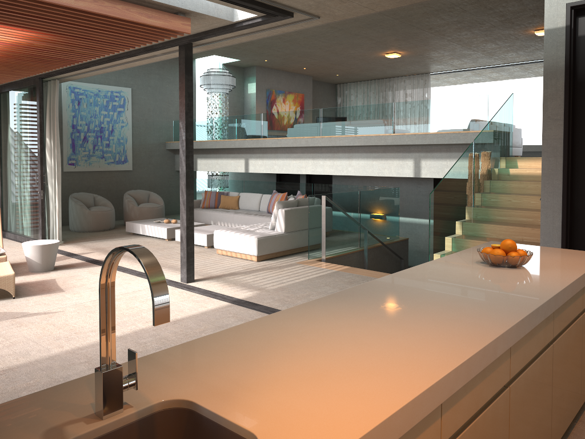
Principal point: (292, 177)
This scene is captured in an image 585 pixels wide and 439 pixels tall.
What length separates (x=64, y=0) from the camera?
4.01m

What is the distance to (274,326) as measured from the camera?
1945 mm

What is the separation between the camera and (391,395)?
138 cm

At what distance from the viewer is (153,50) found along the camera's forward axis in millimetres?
6403

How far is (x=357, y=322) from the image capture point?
1.99m

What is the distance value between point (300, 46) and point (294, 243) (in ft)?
20.4

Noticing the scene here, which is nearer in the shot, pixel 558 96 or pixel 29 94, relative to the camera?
pixel 558 96

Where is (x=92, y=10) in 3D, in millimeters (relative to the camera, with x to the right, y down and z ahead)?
(-1655, -1380, 4185)

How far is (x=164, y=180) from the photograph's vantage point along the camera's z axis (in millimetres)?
13432

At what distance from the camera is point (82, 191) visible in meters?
11.8

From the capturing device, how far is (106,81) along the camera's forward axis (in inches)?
478

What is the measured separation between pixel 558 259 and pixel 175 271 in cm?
499

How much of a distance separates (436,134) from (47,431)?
7.83m

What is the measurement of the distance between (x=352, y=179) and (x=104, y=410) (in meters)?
10.8

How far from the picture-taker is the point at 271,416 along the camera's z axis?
1.26 metres

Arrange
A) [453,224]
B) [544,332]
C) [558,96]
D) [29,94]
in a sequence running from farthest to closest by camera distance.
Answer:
[29,94] → [453,224] → [558,96] → [544,332]

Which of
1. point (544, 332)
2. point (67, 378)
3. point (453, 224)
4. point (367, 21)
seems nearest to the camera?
point (544, 332)

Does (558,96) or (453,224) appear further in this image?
(453,224)

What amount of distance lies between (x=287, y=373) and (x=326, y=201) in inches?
255

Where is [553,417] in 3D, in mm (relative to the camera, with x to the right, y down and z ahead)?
(1285, 1185, 2488)

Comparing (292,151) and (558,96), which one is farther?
(292,151)

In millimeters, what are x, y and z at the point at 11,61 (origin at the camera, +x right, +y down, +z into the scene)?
(-3565, -1465, 6398)

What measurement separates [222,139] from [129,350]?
11054mm
